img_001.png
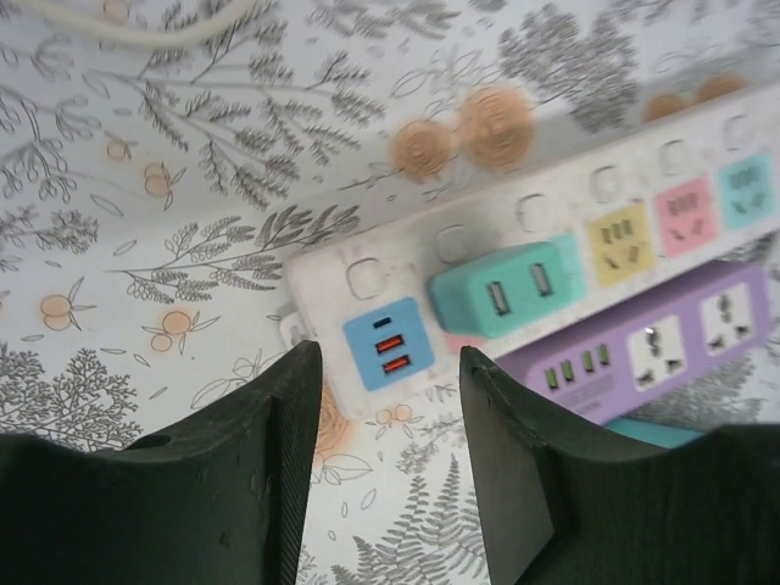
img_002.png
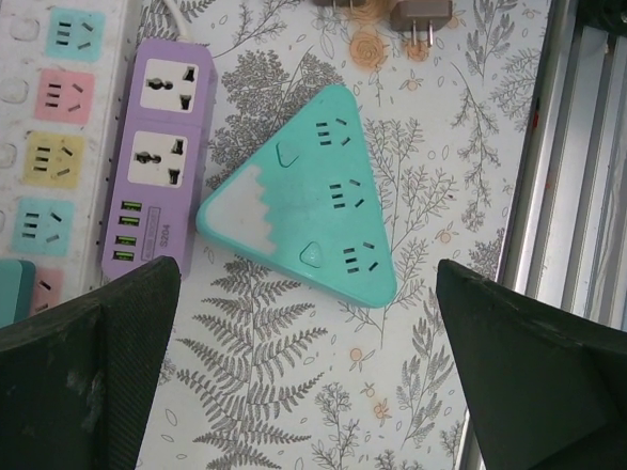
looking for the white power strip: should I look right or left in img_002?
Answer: left
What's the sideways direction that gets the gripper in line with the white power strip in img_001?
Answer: right
